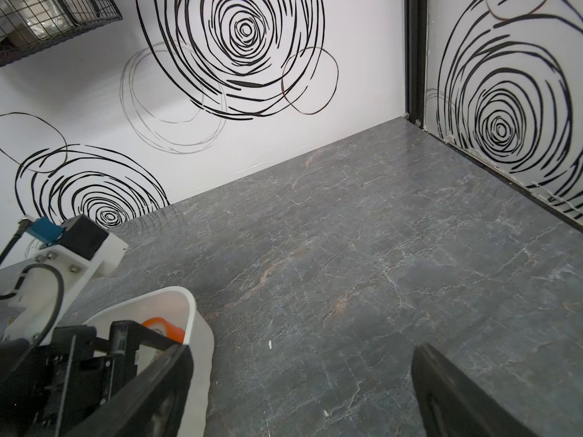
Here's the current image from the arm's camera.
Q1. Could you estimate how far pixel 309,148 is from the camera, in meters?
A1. 0.577

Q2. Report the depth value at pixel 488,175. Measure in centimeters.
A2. 32.8

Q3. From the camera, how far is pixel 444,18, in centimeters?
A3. 40.6

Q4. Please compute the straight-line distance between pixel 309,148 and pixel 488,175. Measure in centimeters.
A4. 35.3

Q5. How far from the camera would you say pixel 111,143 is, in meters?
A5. 0.534

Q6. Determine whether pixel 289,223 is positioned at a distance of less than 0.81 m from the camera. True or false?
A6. true

